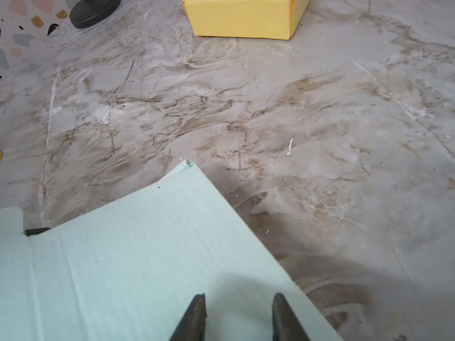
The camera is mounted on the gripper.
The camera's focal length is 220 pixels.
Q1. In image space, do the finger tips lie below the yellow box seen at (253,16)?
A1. yes

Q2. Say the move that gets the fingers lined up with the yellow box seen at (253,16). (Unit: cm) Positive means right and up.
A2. [+2.2, +13.9]

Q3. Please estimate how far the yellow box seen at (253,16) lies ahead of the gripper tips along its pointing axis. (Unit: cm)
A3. 25.8

